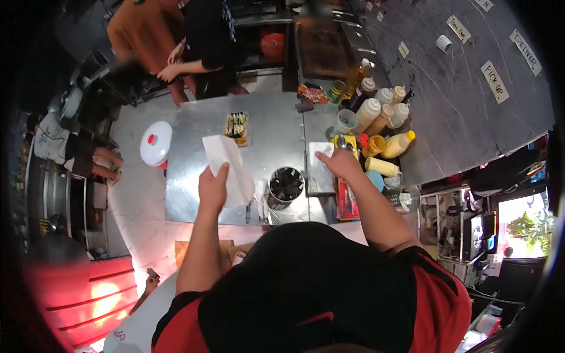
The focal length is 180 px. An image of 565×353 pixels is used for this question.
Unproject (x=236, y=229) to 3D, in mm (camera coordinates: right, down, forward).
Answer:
(-446, 379, 1359)

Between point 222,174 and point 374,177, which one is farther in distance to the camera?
point 374,177

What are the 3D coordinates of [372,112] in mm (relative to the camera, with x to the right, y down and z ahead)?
(313, -274, 621)

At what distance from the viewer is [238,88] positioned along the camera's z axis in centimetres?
106.8

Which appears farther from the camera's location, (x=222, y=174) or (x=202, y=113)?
(x=202, y=113)

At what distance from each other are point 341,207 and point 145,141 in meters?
0.985

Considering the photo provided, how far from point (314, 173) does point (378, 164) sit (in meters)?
0.306

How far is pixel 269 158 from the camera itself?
2.592 feet

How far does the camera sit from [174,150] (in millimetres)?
728

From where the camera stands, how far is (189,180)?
71.9 cm

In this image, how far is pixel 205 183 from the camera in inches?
16.17

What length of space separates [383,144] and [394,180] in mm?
200

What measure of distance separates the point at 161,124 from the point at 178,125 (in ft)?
0.387

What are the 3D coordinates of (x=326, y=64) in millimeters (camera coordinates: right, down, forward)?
(181, -622, 799)

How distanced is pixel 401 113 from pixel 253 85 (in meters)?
1.356

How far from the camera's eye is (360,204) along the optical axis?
0.445 m

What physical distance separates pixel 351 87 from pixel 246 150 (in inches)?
22.36

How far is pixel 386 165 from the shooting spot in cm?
72.6

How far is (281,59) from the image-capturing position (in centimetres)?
130.9

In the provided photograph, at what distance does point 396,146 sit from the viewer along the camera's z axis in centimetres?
66.2
